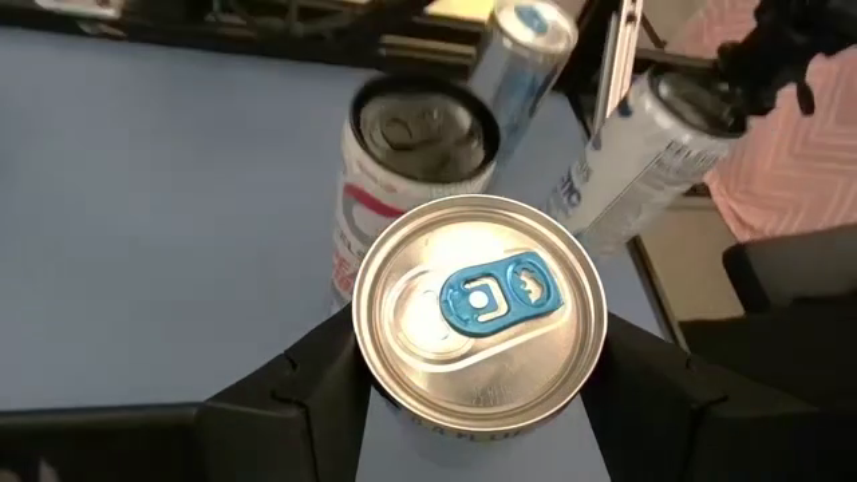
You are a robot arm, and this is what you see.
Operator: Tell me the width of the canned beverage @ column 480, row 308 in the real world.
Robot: about 49 millimeters
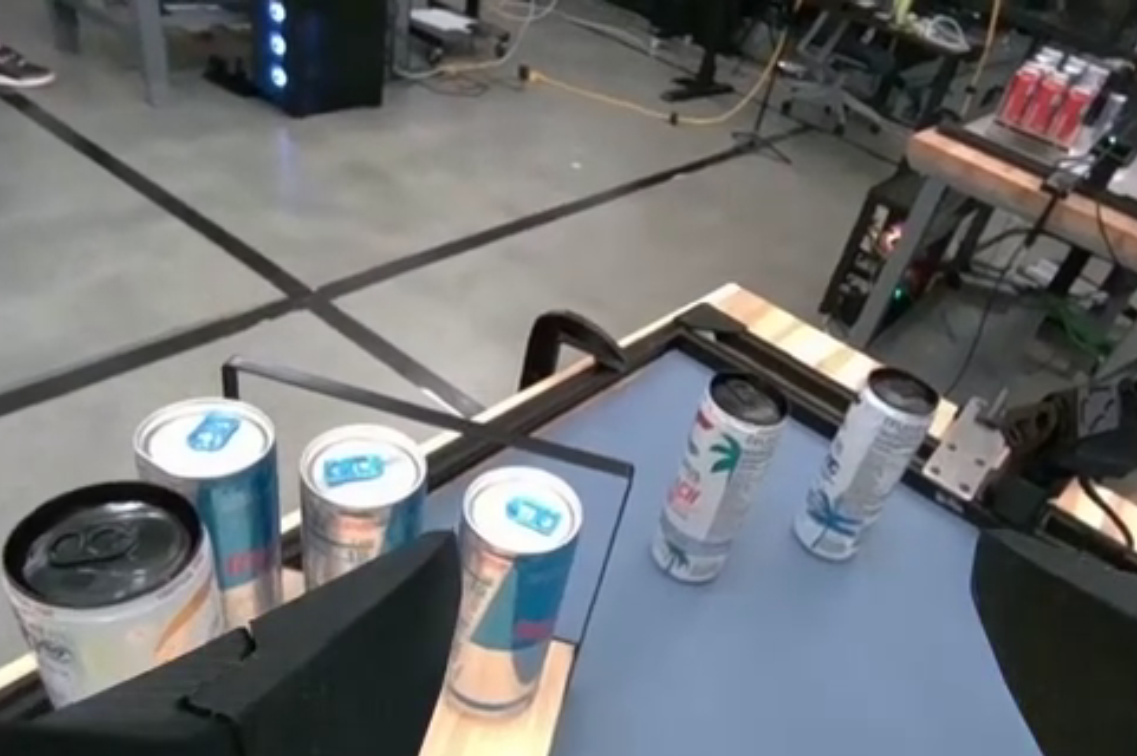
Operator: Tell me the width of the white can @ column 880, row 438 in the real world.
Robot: about 55 millimeters
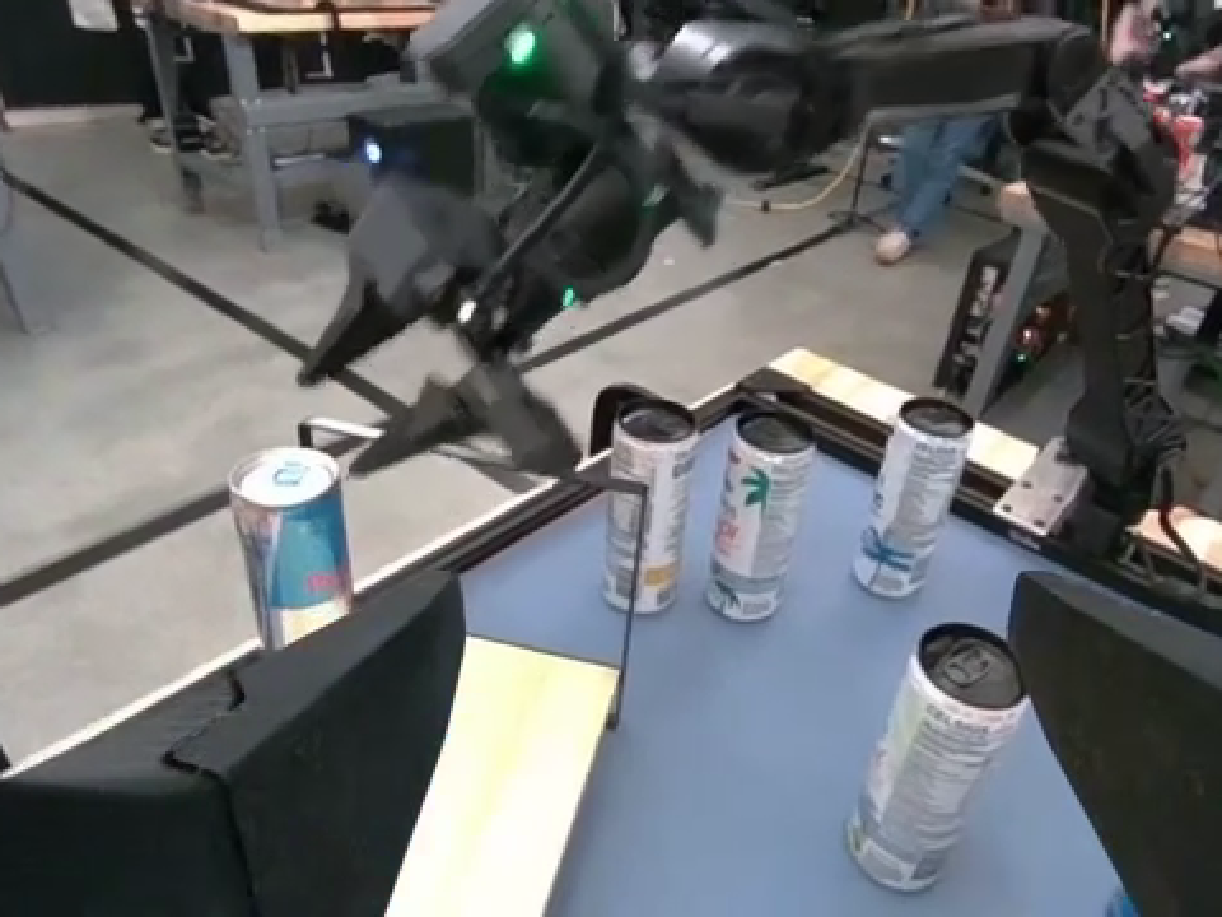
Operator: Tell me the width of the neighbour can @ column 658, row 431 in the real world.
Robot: about 52 millimeters
